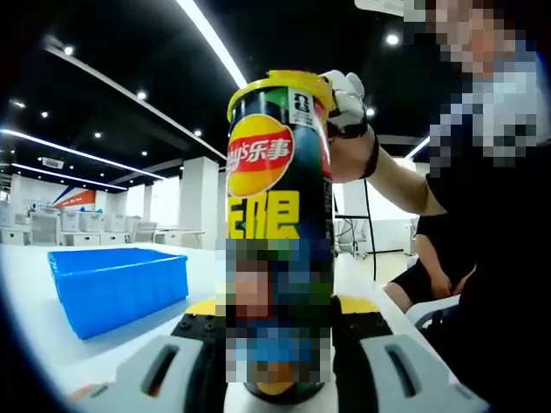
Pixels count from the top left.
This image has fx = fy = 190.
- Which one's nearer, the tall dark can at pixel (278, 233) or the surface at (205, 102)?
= tall dark can at pixel (278, 233)
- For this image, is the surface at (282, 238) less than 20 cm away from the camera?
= yes
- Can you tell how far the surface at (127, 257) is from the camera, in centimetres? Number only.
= 27.6
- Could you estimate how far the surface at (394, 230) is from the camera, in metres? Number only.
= 3.961
